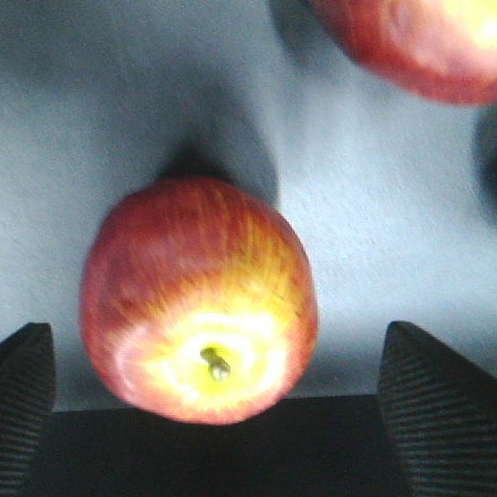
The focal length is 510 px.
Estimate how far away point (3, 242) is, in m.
0.222
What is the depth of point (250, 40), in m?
0.183
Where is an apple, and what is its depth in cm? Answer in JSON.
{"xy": [188, 289], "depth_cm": 13.6}
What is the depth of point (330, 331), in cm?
23.3
